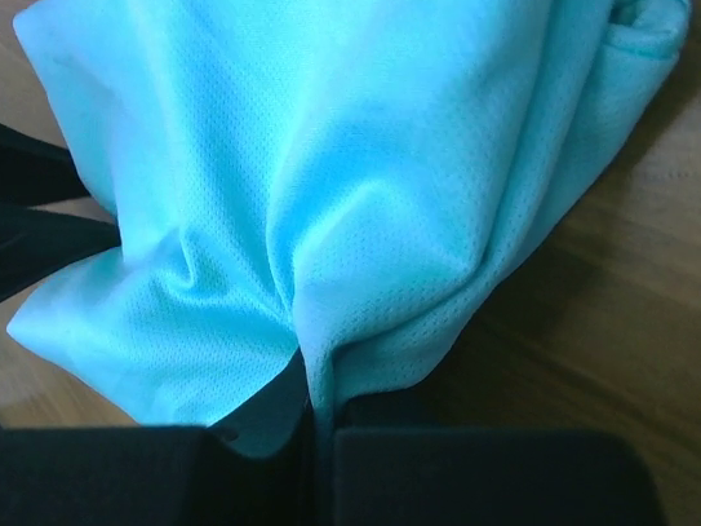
**How far is point (576, 105) from me, looking through this camera?**
99 mm

**Looking from the camera, how much further away is point (222, 65) than point (342, 410)?**
65 mm

**From this vantage point, how far off is point (376, 195)?**
109 mm

